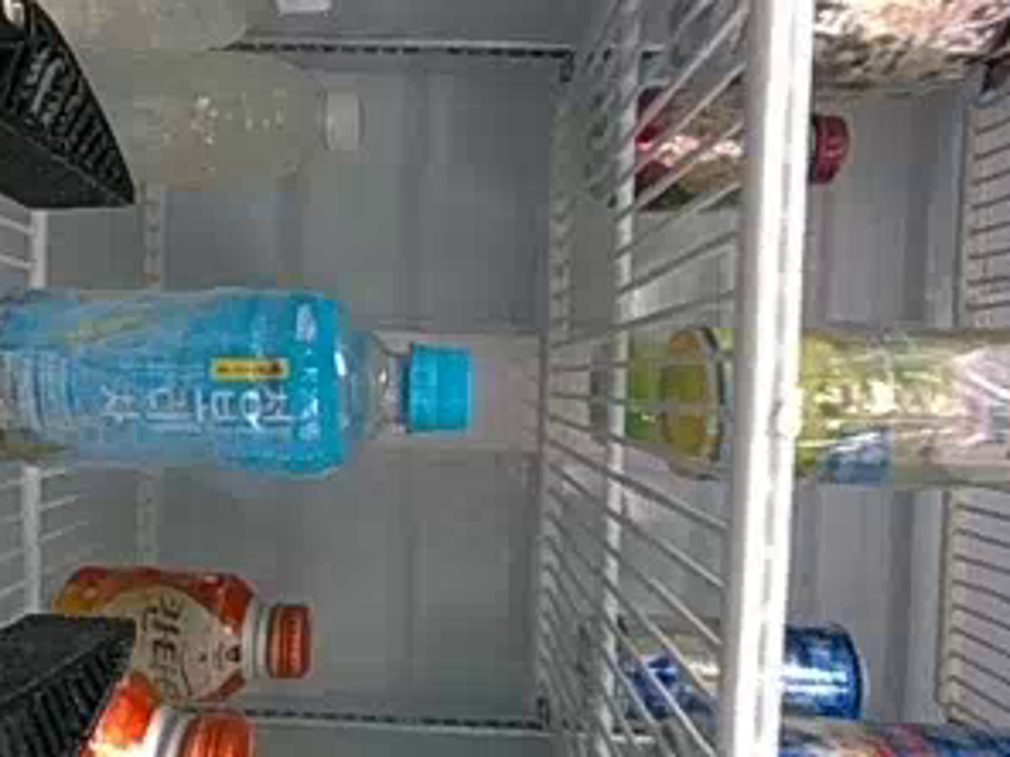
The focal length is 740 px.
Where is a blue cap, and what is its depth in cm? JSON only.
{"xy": [438, 366], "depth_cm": 25.5}
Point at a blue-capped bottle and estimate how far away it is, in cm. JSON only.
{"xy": [230, 380], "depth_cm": 23.9}
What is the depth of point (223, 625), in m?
0.37
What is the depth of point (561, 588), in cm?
47.0
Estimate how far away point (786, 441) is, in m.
0.19
